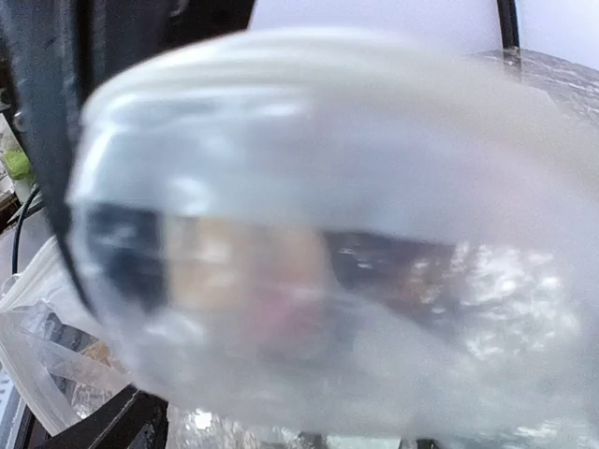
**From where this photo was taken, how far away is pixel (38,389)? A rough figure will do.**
17 centimeters

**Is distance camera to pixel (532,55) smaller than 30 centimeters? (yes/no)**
No

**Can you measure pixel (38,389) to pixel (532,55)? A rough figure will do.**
79 centimeters

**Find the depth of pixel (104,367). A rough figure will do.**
18 centimeters

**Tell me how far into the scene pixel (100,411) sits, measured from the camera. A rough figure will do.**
6 centimeters

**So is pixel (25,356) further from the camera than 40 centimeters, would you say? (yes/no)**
No

